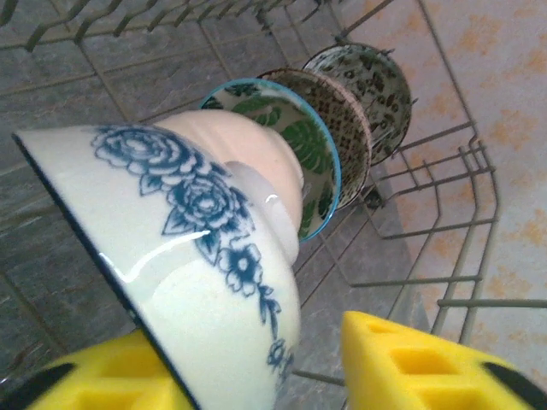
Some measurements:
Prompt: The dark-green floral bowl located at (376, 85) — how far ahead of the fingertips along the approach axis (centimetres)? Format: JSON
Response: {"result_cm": 28.3}

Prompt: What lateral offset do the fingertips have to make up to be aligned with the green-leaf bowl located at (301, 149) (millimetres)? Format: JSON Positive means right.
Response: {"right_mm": 16}

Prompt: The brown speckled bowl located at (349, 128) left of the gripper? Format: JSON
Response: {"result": false}

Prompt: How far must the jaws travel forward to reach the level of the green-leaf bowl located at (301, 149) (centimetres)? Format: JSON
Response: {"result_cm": 14.4}

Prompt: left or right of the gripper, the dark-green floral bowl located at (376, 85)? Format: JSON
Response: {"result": "right"}

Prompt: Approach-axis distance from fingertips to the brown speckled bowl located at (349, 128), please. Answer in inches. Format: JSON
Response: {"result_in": 6.2}

